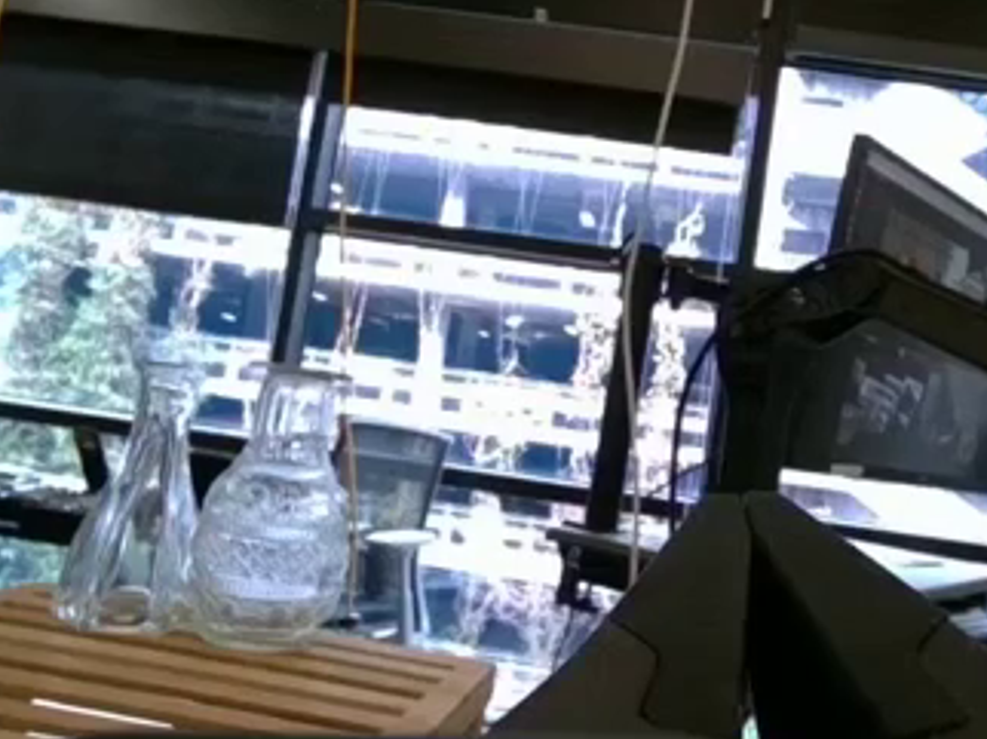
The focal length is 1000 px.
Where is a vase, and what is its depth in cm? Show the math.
Pixel: (271, 544)
Edges: (261, 649), (292, 369)
Size in the image = sqrt((292 - 261)**2 + (649 - 369)**2) = 282 px
Physical size ~ 13.0 cm
Depth = focal length * physical size / size in the image = 1000 * 13.0 / 282 = 46.1 cm
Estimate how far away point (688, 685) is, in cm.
6.4
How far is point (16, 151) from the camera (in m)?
3.28
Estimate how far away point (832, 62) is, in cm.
335.0
